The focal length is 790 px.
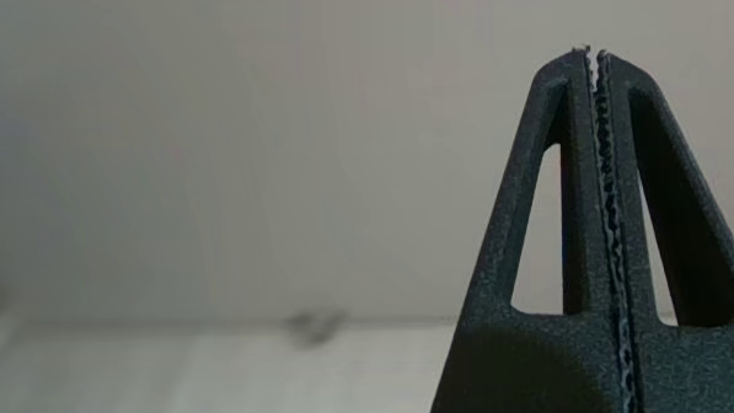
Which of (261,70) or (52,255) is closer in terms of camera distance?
(261,70)

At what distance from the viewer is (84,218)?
2.526 feet

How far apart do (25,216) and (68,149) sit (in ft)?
0.375

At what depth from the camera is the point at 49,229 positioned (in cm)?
78.5

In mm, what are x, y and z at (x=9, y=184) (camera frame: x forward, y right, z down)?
(730, -297, -21)

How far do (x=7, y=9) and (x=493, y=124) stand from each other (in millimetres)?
359

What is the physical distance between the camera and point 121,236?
31.21 inches

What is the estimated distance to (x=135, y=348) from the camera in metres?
0.975

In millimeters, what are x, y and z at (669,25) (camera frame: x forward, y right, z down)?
(547, 222, -133)

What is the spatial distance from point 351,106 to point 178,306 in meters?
0.377

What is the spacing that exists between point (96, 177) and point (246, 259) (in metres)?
0.174

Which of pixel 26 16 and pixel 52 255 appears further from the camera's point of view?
pixel 52 255

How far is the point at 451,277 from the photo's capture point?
0.852 metres

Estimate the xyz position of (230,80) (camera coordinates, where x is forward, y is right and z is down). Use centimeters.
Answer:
(61.4, -10.1, -9.6)

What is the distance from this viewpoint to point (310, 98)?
63.0 centimetres

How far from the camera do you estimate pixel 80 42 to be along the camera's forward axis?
58.7 centimetres

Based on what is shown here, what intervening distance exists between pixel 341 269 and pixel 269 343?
15.5cm

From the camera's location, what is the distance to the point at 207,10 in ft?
1.826

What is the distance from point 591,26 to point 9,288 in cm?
64.9

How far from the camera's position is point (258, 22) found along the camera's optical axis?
1.853 feet
